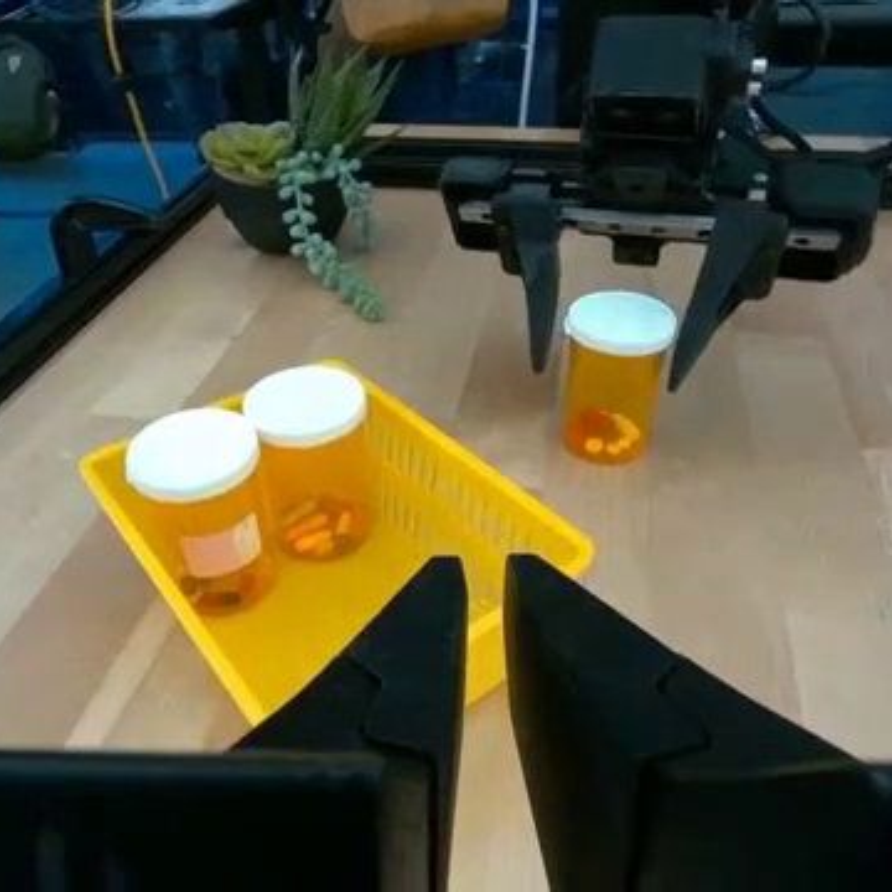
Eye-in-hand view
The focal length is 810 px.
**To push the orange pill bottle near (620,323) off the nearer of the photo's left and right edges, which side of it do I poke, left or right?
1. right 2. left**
2

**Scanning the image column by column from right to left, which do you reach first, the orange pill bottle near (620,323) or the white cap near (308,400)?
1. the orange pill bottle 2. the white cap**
1

